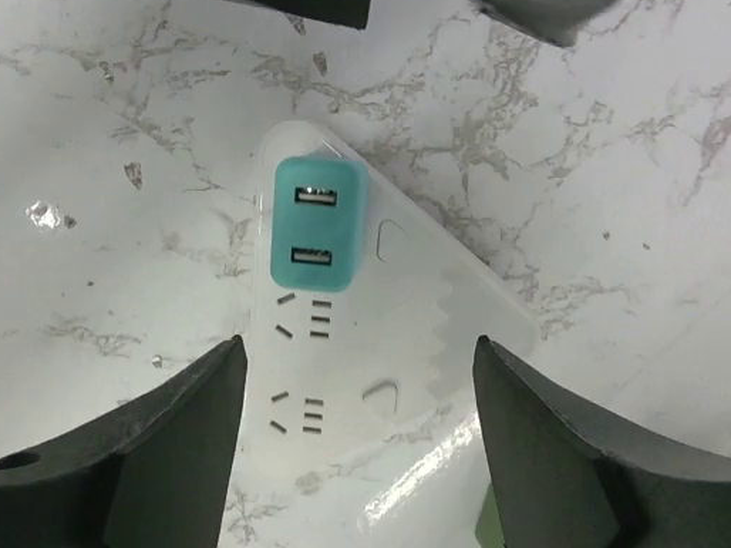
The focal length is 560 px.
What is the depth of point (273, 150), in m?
0.224
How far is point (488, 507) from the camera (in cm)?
28.8
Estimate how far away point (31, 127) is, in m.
0.220
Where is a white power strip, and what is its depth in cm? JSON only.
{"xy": [350, 363], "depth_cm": 22.4}
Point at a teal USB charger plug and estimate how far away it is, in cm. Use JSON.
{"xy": [319, 190], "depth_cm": 16.5}
